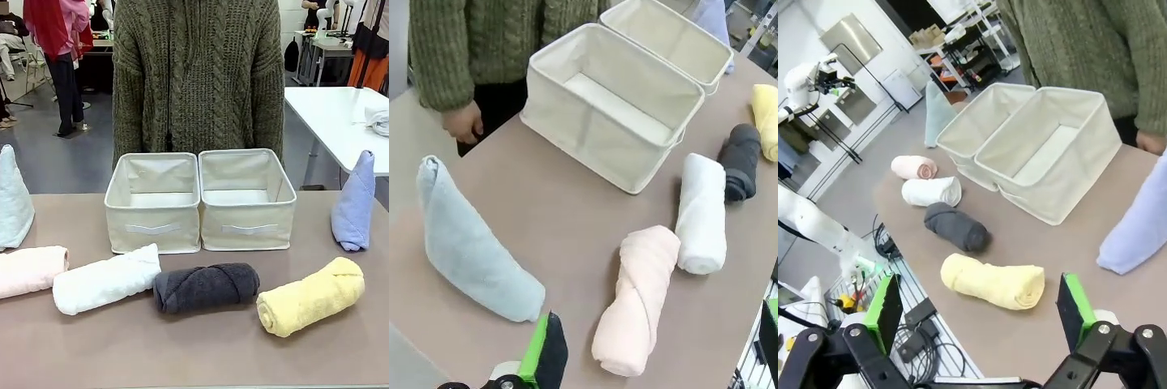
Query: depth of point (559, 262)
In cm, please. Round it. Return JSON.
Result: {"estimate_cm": 57}
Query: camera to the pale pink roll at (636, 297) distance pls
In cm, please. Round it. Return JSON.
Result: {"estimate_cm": 48}
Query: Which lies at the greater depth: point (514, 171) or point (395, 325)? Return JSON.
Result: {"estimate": "point (514, 171)"}
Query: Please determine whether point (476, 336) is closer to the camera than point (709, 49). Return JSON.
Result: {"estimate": true}
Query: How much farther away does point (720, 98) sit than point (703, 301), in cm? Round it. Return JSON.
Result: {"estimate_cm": 31}
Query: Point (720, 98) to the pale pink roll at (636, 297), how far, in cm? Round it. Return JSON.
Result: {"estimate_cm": 64}
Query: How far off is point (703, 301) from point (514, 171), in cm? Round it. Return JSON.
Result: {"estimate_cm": 40}
